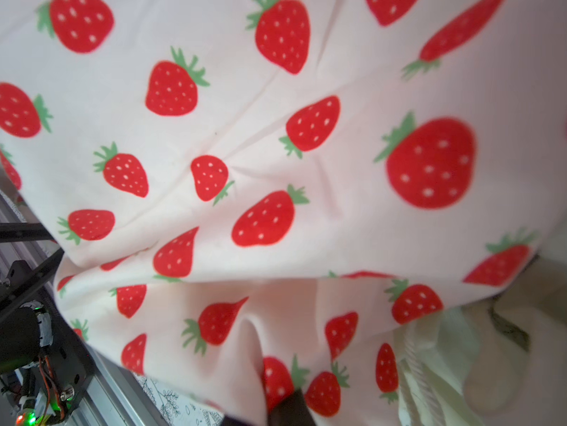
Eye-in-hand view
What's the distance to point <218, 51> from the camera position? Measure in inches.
Around 3.5 inches.
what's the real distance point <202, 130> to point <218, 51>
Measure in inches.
Around 1.1 inches.
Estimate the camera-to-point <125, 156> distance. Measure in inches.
Around 4.0 inches.
